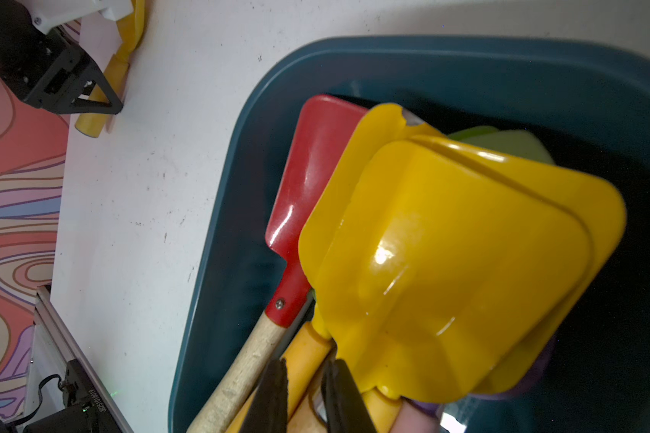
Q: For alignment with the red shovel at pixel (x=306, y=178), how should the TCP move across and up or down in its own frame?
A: left 4 millimeters, then up 48 millimeters
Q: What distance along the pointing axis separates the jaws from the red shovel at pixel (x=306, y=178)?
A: 73 millimeters
